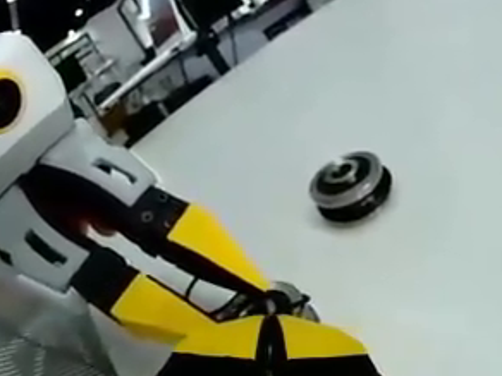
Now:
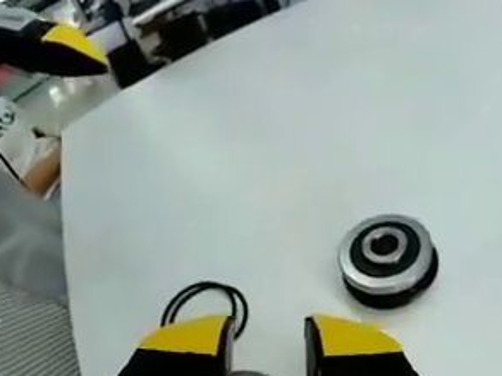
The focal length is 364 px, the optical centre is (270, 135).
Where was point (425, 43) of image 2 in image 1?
[357, 52]
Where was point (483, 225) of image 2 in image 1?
[423, 146]
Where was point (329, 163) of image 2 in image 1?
[293, 154]
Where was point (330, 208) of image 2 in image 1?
[300, 179]
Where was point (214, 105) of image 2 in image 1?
[190, 151]
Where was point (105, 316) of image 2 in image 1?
hidden
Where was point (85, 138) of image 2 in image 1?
hidden
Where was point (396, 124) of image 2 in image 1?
[341, 112]
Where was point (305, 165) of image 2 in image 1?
[274, 162]
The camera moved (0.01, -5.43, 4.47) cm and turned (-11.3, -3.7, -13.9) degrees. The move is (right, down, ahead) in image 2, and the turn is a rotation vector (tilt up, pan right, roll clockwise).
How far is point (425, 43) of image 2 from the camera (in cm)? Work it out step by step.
Same point in image 1: (357, 52)
Lens distortion: too large to triangulate
Depth by eye ≈ 36.2 cm
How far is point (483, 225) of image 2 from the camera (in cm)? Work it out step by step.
Same point in image 1: (423, 146)
Lens distortion: too large to triangulate
Depth by eye ≈ 15.5 cm
